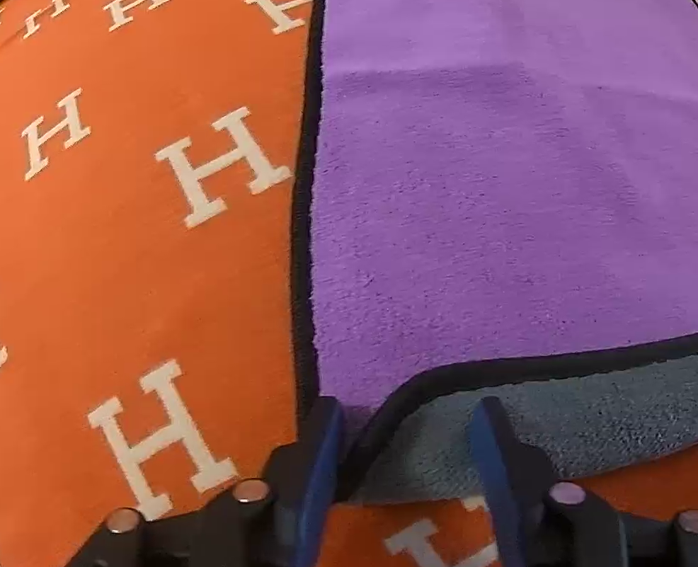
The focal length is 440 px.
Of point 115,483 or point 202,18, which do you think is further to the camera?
point 202,18

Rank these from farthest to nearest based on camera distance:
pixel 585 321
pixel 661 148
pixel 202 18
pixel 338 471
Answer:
1. pixel 202 18
2. pixel 661 148
3. pixel 585 321
4. pixel 338 471

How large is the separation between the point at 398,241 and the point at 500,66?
101 mm

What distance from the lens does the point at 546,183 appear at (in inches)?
5.93

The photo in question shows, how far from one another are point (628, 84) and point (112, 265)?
25.1 cm

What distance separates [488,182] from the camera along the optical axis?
0.498 feet

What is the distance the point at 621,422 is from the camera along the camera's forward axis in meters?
0.111

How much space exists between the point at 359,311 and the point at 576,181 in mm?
99

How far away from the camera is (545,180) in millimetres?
151

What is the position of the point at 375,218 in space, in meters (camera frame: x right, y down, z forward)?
(0.009, -0.022, 0.149)

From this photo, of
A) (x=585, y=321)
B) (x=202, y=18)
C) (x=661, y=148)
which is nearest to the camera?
(x=585, y=321)

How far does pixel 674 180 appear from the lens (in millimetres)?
150

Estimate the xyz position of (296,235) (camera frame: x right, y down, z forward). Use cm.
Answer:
(-1.8, -1.6, 14.8)

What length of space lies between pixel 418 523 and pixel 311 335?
69 mm

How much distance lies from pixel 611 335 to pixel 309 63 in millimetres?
168

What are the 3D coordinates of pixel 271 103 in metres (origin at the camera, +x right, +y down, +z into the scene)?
(-0.035, -0.078, 0.177)

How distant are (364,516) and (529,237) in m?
0.110

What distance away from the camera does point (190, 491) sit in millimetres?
128

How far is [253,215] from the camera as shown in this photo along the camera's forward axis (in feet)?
0.521

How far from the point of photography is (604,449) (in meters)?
0.111

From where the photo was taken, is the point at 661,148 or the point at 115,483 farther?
the point at 661,148

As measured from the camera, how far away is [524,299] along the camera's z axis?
136 millimetres

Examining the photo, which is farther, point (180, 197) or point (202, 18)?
point (202, 18)
